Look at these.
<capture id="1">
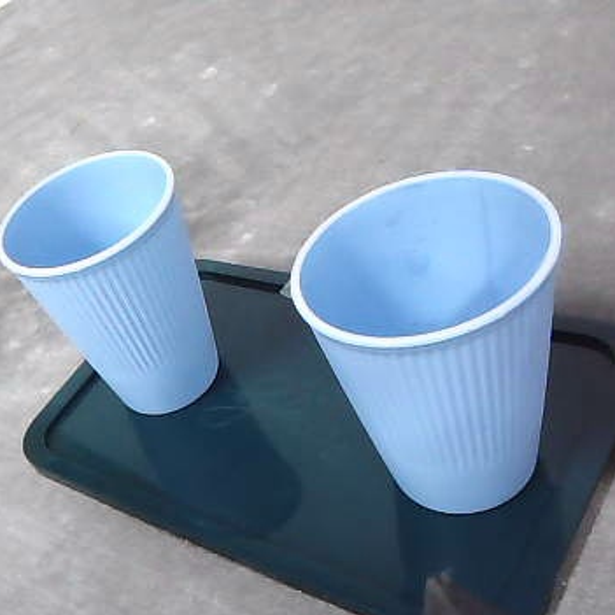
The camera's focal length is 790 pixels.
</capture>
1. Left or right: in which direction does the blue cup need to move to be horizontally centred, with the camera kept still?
left
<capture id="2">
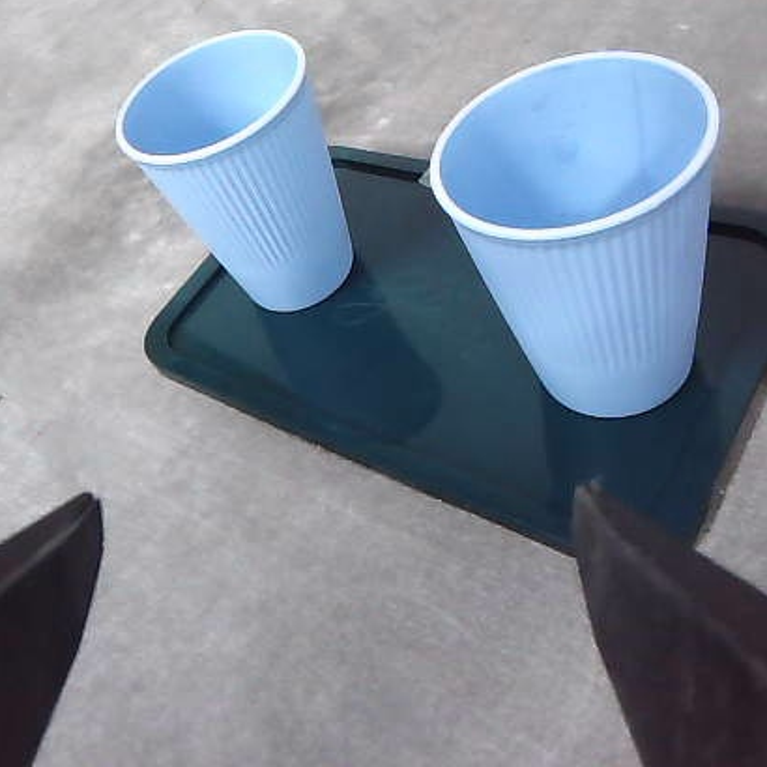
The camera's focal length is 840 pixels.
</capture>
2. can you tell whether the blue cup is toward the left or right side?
right
